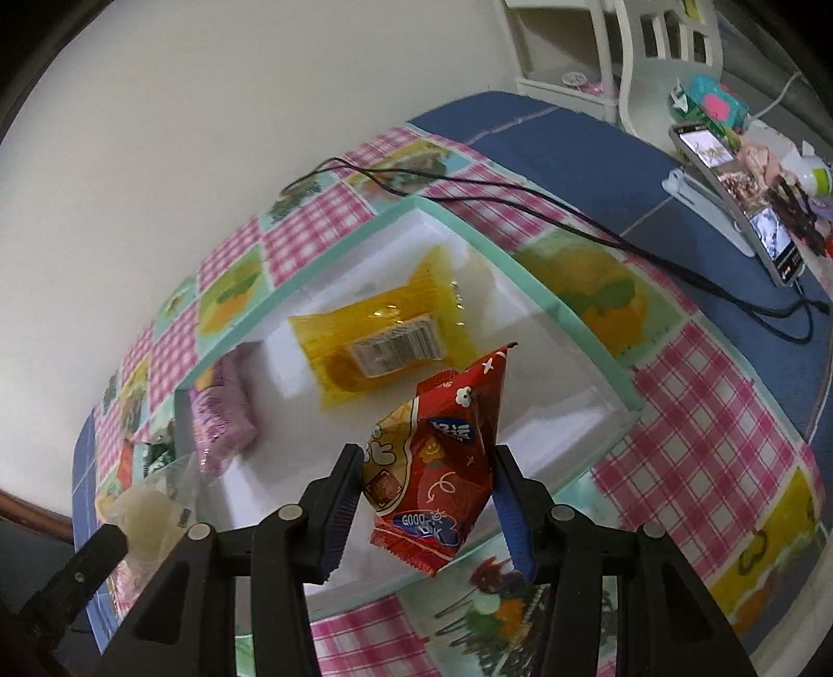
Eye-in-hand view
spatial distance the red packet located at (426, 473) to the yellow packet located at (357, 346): 84 mm
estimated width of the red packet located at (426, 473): 42 mm
